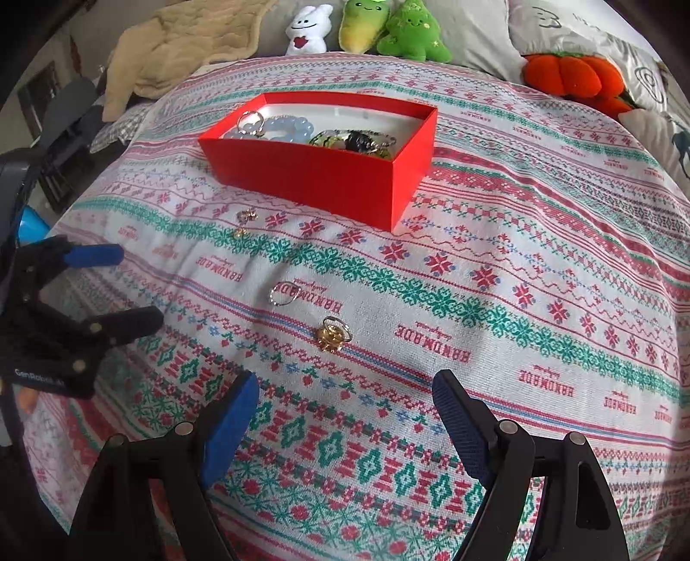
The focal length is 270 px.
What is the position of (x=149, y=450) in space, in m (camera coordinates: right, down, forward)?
(-0.061, 0.045, 0.056)

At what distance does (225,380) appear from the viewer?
0.418 ft

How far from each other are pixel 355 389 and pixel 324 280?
63mm

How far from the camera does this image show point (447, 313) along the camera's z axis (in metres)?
0.14

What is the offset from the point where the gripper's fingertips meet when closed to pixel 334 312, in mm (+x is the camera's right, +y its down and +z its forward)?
(-7, -32, 12)

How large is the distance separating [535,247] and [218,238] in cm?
23.1

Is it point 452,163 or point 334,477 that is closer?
point 334,477

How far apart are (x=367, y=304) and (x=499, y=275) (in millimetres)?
83

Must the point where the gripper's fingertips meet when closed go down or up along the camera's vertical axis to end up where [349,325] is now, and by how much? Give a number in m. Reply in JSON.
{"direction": "up", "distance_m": 0.025}

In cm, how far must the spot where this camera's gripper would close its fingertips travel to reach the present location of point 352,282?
5.2

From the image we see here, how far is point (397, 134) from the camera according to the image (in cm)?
16.5

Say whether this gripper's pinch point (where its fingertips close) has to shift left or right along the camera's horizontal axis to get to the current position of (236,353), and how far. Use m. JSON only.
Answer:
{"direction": "left", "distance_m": 0.061}

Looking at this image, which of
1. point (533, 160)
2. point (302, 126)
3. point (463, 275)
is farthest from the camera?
point (533, 160)

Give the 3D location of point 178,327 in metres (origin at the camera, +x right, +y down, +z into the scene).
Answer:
(-0.106, 0.015, 0.145)

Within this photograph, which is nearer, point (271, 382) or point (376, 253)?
point (271, 382)

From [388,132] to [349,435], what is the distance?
197 millimetres

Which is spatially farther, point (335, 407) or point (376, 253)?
point (376, 253)

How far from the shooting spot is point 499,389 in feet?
0.37

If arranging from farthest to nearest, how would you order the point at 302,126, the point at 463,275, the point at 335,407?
the point at 302,126
the point at 463,275
the point at 335,407

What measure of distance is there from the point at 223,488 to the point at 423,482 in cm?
8.8

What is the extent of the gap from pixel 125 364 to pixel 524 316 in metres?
0.25

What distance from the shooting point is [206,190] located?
0.21 metres

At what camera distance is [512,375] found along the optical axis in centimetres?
11.6

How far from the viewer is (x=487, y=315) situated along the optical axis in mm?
131

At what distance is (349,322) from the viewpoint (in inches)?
5.44

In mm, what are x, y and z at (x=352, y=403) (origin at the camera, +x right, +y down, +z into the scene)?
(3, 46, 116)

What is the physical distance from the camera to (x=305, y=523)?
8.1 centimetres
